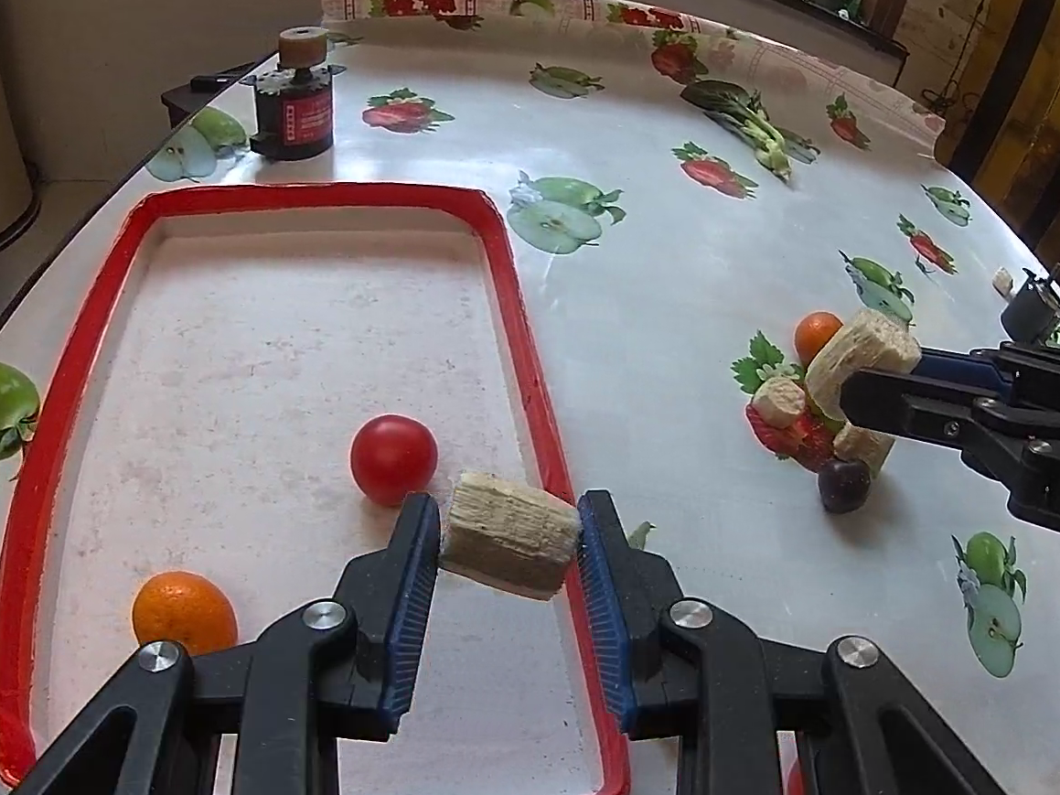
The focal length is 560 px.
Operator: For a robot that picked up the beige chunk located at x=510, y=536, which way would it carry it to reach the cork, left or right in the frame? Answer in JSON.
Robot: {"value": "left"}
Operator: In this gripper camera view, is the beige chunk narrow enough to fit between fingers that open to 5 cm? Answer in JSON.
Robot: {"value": true}
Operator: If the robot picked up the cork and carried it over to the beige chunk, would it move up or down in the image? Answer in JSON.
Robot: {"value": "down"}
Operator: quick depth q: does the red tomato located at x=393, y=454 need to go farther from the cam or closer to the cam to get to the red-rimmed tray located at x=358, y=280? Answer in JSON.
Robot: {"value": "farther"}
